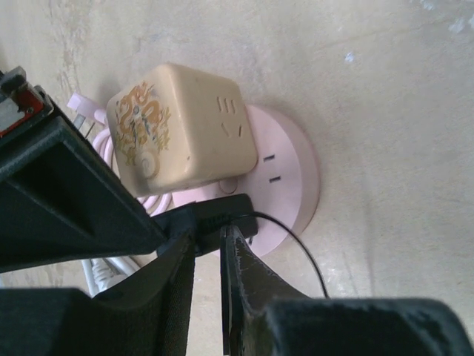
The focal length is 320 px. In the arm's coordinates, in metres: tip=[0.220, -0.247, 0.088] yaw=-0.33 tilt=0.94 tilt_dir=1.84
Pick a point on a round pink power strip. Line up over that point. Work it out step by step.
Round pink power strip: at (281, 185)
Going straight down, the gripper lands at: (259, 217)
Error right in the picture ≈ 0.009 m
Error up in the picture ≈ 0.019 m
Picture right, in the arm's axes = (cos(yaw), sin(yaw)) = (cos(-0.33), sin(-0.33)) = (0.946, -0.324)
Picture up, in the arm's axes = (-sin(yaw), cos(yaw)) = (0.324, 0.946)
Move = error right * picture right + error up * picture up = 0.009 * (0.946, -0.324) + 0.019 * (0.324, 0.946) = (0.015, 0.015) m
Target = tip + move = (0.220, -0.247) + (0.015, 0.015) = (0.235, -0.232) m
Distance to move = sqrt(0.015^2 + 0.015^2) = 0.021 m
Lined up already (within 0.02 m)? 0.021 >= 0.02, so no
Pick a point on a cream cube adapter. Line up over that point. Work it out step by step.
Cream cube adapter: at (178, 122)
Going straight down, the gripper lands at: (259, 217)
Error right in the picture ≈ -0.012 m
Error up in the picture ≈ 0.050 m
Picture right, in the arm's axes = (cos(yaw), sin(yaw)) = (cos(-0.33), sin(-0.33)) = (0.946, -0.324)
Picture up, in the arm's axes = (-sin(yaw), cos(yaw)) = (0.324, 0.946)
Move = error right * picture right + error up * picture up = -0.012 * (0.946, -0.324) + 0.050 * (0.324, 0.946) = (0.005, 0.051) m
Target = tip + move = (0.220, -0.247) + (0.005, 0.051) = (0.225, -0.196) m
Distance to move = sqrt(0.005^2 + 0.051^2) = 0.051 m
Lined up already (within 0.02 m)? 0.051 >= 0.02, so no
